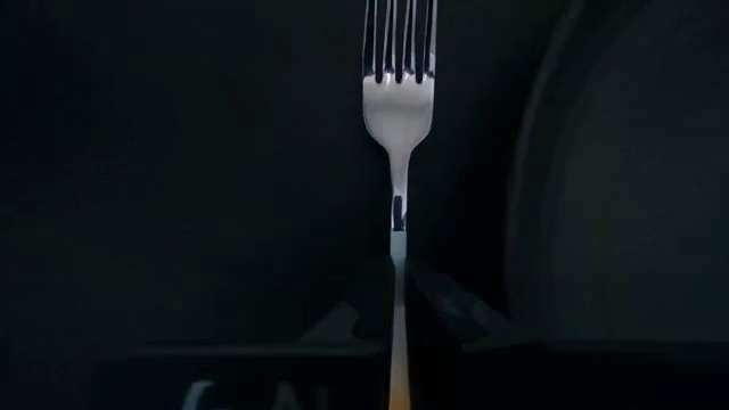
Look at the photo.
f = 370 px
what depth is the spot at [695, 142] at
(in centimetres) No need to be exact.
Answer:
12 cm.
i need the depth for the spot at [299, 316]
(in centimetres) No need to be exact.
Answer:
12 cm.
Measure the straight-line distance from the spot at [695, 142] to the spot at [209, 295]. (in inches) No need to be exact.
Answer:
7 in.
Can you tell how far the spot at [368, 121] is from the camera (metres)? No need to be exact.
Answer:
0.11 m.
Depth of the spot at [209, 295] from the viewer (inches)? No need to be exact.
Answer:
5 in.
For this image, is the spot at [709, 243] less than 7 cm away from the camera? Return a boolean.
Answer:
False
